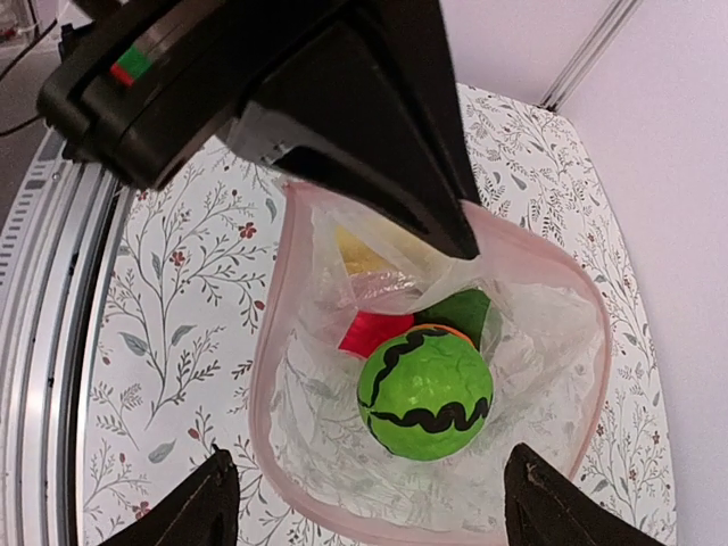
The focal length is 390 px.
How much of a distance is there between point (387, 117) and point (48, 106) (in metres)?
0.064

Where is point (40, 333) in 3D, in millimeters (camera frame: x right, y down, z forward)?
(-310, 61, 275)

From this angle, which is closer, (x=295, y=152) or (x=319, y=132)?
(x=319, y=132)

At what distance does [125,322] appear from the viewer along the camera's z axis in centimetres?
30.8

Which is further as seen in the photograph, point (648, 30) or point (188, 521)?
point (648, 30)

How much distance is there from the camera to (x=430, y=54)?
7.3 centimetres

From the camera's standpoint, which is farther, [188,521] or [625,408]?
[625,408]

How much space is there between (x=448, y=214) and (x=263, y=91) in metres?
0.056

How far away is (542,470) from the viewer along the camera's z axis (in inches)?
2.93

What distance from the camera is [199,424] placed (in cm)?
28.9

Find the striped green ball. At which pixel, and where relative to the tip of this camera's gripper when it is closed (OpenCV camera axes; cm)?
(425, 393), offset (2.9, 1.0, 9.7)

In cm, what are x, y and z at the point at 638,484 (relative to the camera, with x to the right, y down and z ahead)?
(35.1, 27.5, 36.0)

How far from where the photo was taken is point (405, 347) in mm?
206

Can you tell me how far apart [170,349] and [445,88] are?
320 mm

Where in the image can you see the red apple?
[370,331]

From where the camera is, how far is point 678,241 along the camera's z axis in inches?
17.38

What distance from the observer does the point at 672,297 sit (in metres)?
0.447

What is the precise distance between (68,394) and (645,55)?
2.969ft

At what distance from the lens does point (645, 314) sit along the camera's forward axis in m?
0.489
